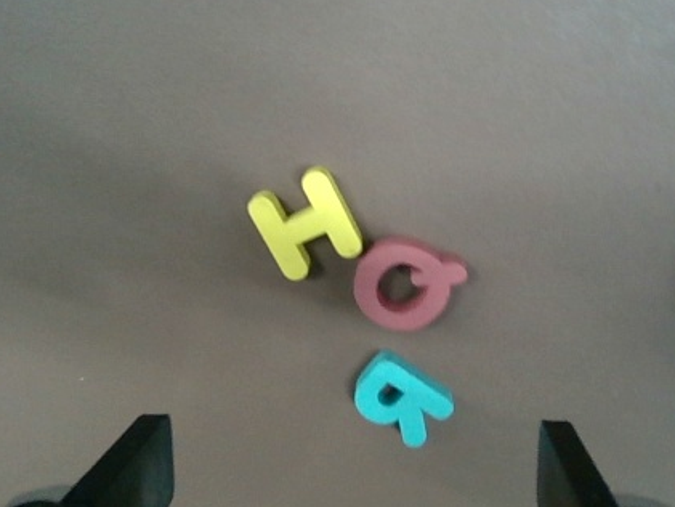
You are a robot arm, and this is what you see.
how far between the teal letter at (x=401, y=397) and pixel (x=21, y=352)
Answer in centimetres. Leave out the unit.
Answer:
14.4
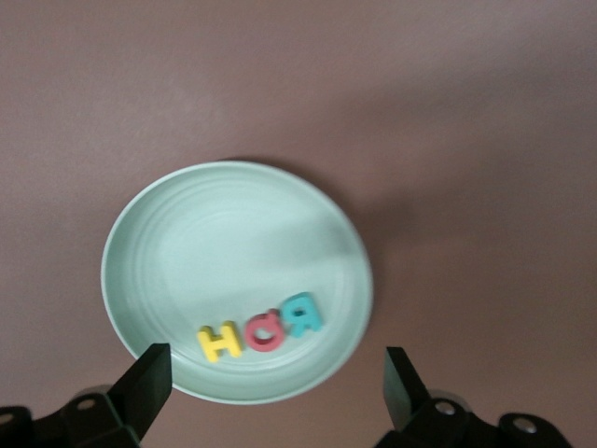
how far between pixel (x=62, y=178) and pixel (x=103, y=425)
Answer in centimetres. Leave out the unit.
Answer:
23.5
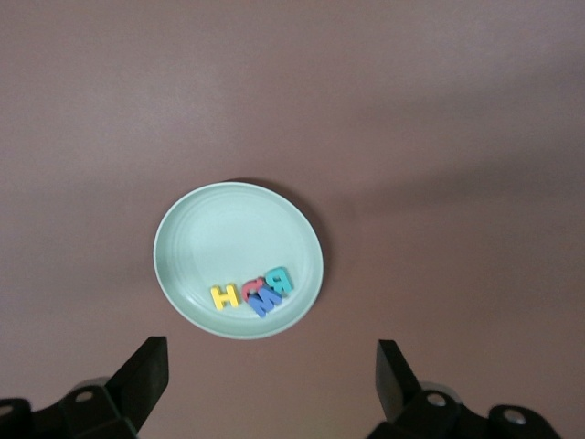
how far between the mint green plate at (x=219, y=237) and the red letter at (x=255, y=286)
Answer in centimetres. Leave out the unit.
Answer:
7.5
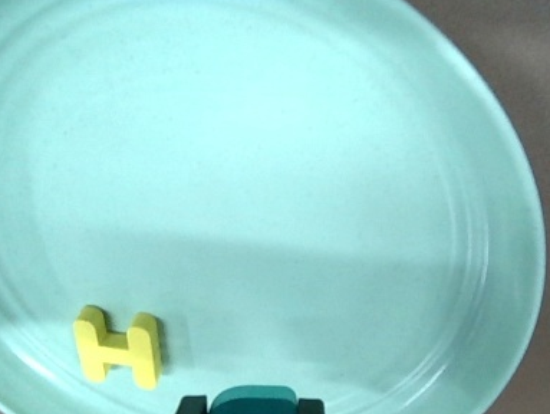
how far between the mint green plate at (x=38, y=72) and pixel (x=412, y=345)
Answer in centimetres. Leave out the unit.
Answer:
14.8
